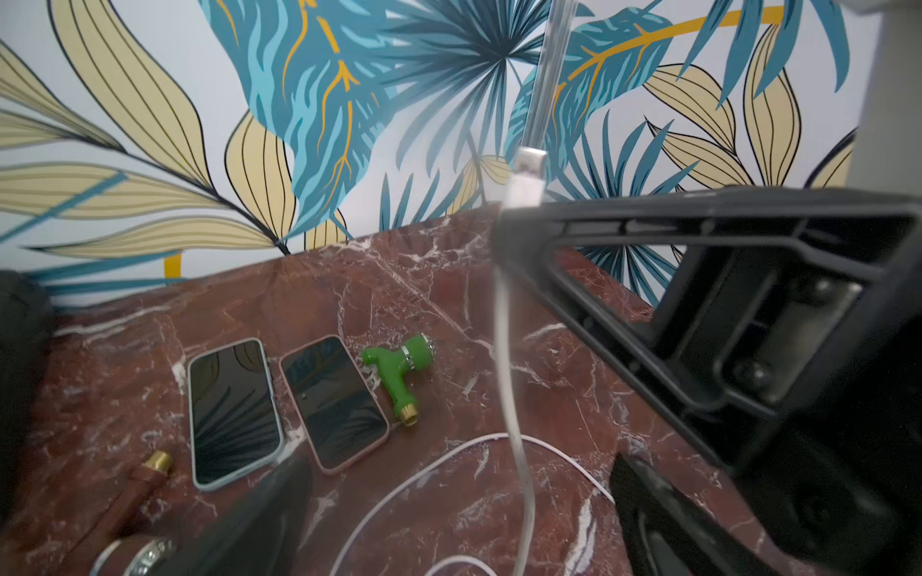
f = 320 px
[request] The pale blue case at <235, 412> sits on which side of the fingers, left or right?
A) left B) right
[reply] A
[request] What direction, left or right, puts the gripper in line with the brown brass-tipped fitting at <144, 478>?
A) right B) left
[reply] B
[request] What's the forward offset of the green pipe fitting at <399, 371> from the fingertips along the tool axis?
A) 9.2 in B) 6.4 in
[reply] A
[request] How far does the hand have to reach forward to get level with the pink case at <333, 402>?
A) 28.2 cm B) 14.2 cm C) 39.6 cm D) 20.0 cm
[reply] D
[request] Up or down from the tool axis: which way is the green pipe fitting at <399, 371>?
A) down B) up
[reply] A
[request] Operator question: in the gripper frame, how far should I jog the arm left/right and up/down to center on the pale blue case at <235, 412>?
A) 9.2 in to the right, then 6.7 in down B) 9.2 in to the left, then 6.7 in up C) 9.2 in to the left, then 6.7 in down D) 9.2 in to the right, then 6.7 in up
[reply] C
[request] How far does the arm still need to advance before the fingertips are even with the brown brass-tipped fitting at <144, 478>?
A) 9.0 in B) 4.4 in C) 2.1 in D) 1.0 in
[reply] B
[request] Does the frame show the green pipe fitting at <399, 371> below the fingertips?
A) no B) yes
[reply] A
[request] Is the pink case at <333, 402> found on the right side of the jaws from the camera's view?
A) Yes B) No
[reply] B
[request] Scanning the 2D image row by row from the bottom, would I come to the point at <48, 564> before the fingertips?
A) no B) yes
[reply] B
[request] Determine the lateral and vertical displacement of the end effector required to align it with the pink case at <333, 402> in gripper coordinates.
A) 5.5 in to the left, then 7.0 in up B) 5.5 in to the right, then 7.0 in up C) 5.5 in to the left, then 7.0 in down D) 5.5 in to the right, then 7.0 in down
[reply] C
